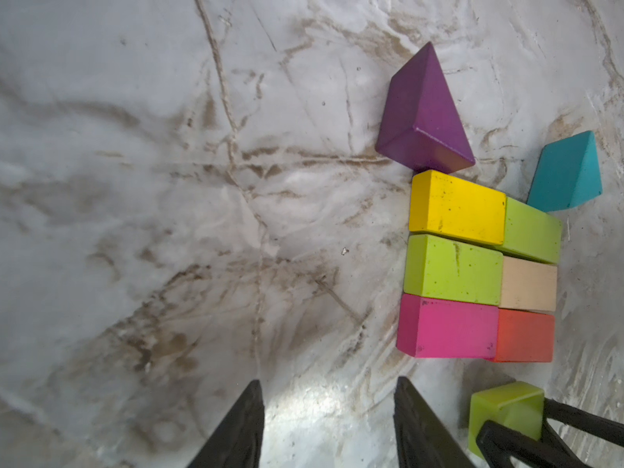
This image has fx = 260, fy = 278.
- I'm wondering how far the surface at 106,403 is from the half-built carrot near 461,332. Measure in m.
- 0.158 metres
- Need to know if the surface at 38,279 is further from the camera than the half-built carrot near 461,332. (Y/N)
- N
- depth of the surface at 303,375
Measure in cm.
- 12.1 centimetres
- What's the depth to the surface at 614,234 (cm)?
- 22.7 centimetres
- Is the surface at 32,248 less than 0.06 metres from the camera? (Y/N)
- N
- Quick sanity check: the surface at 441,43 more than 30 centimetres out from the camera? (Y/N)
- N
